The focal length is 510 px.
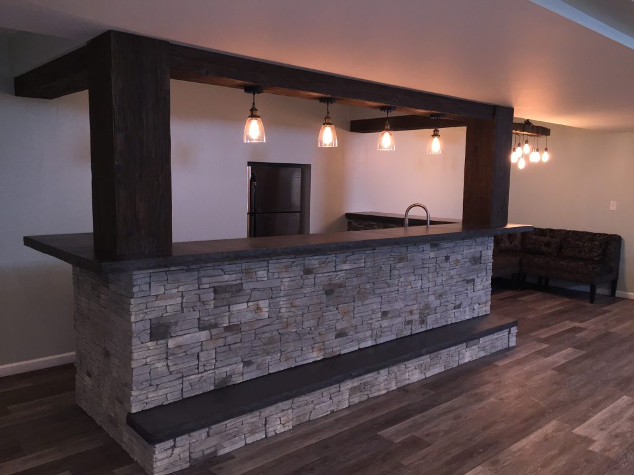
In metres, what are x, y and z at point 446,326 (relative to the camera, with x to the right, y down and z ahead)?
(1.09, 0.76, 4.28)

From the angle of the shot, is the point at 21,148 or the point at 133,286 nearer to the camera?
the point at 133,286

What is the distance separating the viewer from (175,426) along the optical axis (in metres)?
2.48

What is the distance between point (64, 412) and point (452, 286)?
3032 millimetres

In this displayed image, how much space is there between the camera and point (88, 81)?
273cm

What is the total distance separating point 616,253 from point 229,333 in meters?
5.60

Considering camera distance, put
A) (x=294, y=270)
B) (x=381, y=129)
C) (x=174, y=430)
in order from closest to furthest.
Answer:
(x=174, y=430) < (x=294, y=270) < (x=381, y=129)

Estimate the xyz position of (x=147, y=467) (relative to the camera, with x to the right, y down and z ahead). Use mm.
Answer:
(-843, 1144, 2521)

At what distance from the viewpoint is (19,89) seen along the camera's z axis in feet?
11.4

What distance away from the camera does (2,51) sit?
347 centimetres

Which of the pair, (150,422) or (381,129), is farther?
(381,129)

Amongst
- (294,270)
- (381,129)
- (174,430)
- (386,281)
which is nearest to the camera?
(174,430)

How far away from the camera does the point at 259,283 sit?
2988 mm

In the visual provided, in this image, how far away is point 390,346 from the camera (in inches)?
147

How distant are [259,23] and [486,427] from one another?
2601mm

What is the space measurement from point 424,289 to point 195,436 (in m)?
2.16

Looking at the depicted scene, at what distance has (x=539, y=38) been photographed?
228 cm

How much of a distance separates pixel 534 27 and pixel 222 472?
2516 mm

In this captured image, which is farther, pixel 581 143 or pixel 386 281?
pixel 581 143

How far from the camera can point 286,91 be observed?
3.18m

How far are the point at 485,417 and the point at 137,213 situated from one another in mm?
2433

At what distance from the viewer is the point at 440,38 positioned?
7.66 ft

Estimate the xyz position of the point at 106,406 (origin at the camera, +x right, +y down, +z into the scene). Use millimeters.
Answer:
(-1200, 964, 2885)
